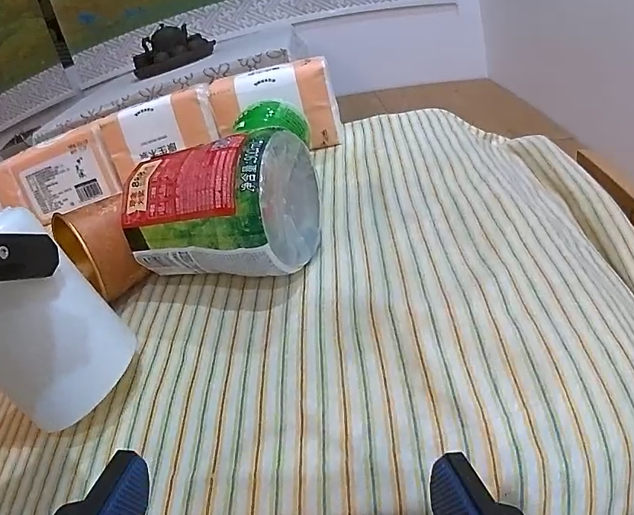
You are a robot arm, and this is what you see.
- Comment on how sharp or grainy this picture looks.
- The picture is somewhat soft and grainy, so small print is hard to read, but the main objects are clear.
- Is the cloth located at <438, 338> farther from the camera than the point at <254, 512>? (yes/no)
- yes
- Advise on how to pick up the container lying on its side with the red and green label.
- Grip it firmly around its rounded body and lift slowly, since it could roll and knock the things next to it.
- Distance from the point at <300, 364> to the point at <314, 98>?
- 27.9cm
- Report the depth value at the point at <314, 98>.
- 41.7cm
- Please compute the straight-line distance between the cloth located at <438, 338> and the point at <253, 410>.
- 9.2cm
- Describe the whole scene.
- Several items sit on a striped fabric surface, including a large container with a red and green label lying on its side, a white bottle-like container, a copper-coloured cup and some orange and white packages. Behind them are a dark teapot-shaped ornament on a tray and a pale wall. Two dark gripper tips show at the bottom edge.
